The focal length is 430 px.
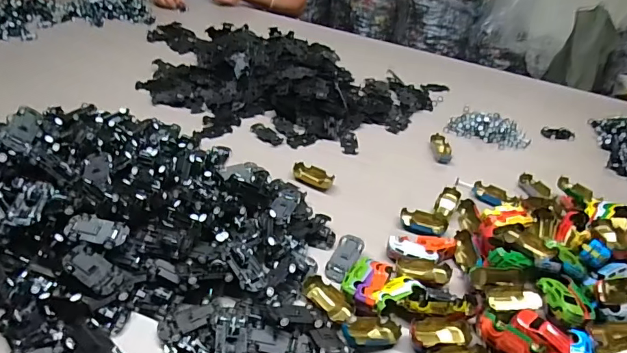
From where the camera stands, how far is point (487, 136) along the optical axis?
0.797 m

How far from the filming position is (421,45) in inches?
87.28

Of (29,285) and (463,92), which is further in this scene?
(463,92)

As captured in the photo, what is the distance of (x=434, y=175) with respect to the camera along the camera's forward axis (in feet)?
2.272

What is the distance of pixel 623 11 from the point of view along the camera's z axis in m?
2.079

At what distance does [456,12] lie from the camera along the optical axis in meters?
2.124

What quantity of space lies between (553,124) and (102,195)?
809 millimetres

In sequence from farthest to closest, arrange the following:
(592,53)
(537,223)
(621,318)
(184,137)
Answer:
(592,53)
(184,137)
(537,223)
(621,318)

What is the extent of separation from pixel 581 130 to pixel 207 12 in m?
0.941

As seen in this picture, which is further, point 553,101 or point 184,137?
point 553,101

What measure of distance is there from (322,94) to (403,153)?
0.182 m

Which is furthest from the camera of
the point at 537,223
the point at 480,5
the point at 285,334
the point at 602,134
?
the point at 480,5

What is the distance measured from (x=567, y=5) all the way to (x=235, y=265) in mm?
2295

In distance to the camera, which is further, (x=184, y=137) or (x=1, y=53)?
(x=1, y=53)

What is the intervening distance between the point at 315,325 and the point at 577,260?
0.342m

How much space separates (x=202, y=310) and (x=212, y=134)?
34.9cm

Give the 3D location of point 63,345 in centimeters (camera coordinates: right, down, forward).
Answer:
(-23.1, 15.6, 40.1)

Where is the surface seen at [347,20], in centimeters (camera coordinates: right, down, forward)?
(18.2, -83.9, 232.8)

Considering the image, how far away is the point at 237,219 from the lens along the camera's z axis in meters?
0.530

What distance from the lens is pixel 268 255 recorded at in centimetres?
51.2

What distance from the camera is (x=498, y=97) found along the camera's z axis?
93.4cm

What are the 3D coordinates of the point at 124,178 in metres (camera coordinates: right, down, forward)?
(-0.228, 0.002, 0.522)

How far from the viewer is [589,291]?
0.514 meters
